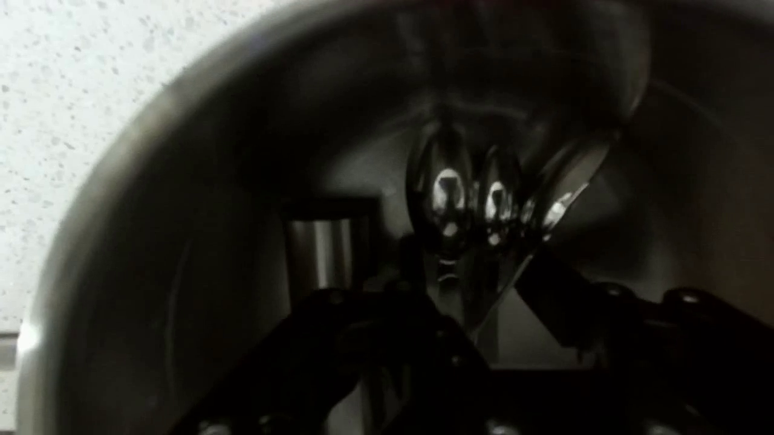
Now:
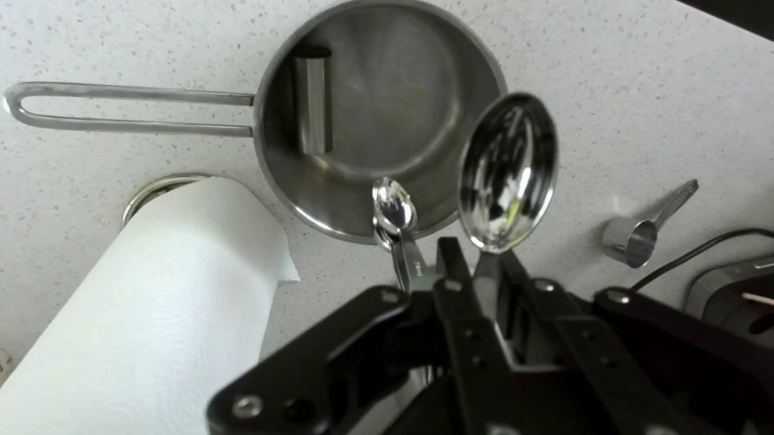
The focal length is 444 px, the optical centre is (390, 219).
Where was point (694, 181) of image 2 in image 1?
out of view
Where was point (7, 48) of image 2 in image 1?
out of view
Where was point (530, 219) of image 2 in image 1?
moved
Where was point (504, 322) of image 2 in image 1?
on the gripper
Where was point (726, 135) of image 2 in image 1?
out of view
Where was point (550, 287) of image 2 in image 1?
on the gripper
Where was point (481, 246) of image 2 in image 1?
moved
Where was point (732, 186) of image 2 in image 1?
out of view
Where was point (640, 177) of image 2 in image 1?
out of view
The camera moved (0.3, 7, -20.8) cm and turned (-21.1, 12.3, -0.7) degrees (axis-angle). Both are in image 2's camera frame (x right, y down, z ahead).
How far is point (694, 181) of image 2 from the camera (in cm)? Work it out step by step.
Match in image 1: out of view, so can't triangulate
Depth by eye: about 47.5 cm
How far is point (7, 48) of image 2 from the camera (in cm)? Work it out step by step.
Match in image 1: out of view, so can't triangulate
Depth by eye: about 33.1 cm
